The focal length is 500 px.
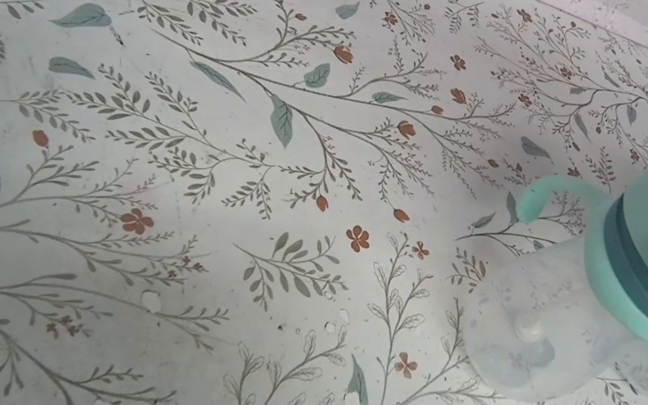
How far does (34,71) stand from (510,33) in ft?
1.288

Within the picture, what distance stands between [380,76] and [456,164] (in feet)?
0.283

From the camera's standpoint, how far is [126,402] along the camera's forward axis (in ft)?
0.766

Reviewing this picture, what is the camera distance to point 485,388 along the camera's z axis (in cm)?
28.8

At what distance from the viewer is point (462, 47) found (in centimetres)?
43.8

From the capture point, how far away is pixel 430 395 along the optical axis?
0.276m

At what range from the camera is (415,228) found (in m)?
0.328

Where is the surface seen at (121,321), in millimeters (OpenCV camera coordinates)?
(-92, 53, 249)

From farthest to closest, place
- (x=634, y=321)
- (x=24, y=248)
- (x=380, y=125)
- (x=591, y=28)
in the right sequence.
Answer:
(x=591, y=28) > (x=380, y=125) > (x=24, y=248) > (x=634, y=321)

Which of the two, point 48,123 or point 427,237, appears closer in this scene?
point 48,123

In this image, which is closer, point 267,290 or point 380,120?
point 267,290

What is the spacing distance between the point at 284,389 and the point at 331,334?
0.038 metres

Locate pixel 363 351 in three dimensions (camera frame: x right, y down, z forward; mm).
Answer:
(23, 78, 276)

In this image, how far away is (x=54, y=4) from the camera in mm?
321

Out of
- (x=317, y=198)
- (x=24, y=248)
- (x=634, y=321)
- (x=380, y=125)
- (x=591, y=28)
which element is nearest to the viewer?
(x=634, y=321)

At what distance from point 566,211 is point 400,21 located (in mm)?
204

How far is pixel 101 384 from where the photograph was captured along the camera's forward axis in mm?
234

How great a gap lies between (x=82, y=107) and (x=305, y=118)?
125mm

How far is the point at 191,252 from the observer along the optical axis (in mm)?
274

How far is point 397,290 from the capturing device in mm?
301

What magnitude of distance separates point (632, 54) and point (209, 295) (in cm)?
54.9

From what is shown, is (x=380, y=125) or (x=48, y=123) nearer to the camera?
(x=48, y=123)

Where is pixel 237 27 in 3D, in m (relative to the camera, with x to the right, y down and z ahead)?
(-0.056, -0.112, 0.360)
